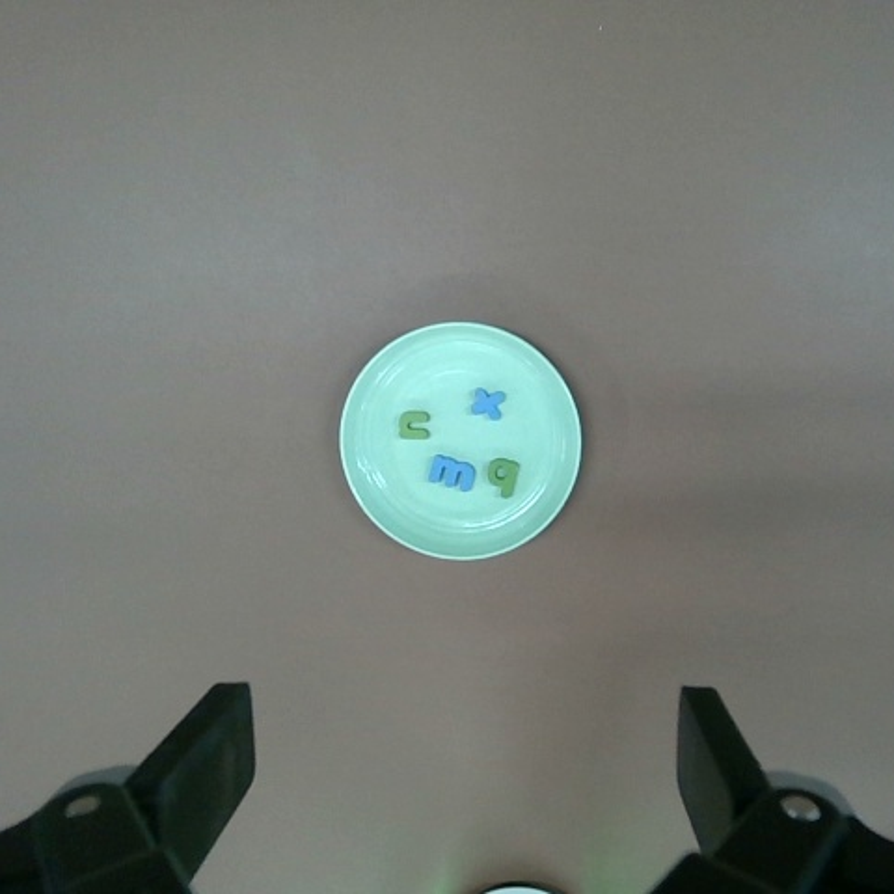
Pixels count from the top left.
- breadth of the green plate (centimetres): 20.1
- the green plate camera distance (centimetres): 61.6
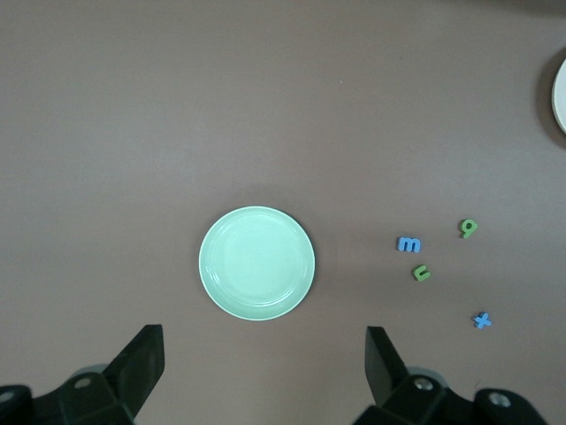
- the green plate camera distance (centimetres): 60.9
